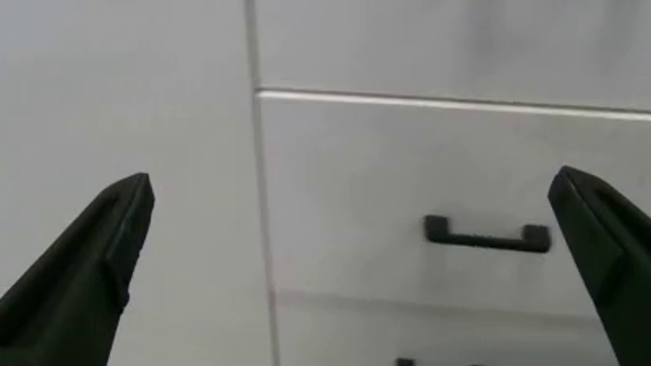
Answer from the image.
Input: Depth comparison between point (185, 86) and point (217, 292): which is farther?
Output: Point (217, 292)
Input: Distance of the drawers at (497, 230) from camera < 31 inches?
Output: Yes
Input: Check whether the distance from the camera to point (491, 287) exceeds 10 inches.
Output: Yes
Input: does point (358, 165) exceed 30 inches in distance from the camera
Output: No
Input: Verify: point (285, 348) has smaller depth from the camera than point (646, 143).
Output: No
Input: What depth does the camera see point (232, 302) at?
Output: 19.5 inches
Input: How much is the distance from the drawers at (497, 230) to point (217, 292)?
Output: 10.0 inches
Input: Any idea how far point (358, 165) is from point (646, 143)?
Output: 7.9 inches
